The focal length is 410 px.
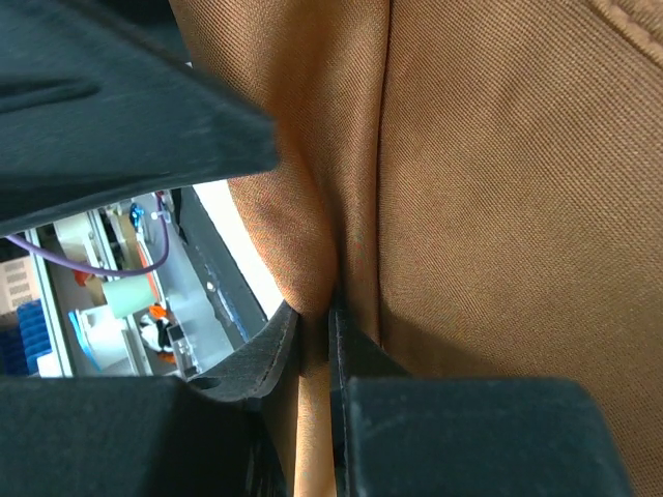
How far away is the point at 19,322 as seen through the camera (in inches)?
71.78

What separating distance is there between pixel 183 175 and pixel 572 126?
0.074m

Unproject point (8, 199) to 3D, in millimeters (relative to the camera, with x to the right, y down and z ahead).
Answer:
(-66, -10, 81)

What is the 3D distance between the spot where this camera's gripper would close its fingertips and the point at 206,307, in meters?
0.330

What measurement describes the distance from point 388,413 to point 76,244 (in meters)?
2.703

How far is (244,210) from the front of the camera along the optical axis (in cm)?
11.2

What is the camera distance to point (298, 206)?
0.110 meters

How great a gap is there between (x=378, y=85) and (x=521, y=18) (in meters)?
0.037

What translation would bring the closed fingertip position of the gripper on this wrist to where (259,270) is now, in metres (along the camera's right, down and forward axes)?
(-0.039, -0.007, 0.099)

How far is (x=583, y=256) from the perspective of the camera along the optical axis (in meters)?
0.073

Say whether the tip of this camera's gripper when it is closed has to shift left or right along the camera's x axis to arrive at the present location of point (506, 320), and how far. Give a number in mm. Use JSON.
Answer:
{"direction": "right", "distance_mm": 46}

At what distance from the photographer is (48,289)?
6.101ft

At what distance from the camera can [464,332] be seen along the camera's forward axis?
0.105 metres

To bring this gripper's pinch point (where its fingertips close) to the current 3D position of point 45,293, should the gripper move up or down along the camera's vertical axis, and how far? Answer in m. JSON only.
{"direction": "down", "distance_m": 0.177}

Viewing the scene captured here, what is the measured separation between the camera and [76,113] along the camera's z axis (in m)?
0.073

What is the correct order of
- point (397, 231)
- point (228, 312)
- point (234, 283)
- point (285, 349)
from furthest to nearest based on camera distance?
point (228, 312) → point (234, 283) → point (397, 231) → point (285, 349)

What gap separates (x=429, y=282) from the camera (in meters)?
0.110

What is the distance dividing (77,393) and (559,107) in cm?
7.8

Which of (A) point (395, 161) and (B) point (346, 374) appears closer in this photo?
(B) point (346, 374)

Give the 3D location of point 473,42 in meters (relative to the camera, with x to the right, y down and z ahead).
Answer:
(0.027, -0.040, 0.078)

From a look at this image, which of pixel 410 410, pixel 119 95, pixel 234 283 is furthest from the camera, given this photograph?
pixel 234 283

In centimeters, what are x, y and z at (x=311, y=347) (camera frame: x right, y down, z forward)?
(-0.7, 3.1, 13.0)

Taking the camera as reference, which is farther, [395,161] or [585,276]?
[395,161]

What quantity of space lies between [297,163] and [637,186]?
73mm

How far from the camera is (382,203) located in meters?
0.116

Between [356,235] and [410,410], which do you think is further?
[356,235]

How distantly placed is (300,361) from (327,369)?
0.049 ft
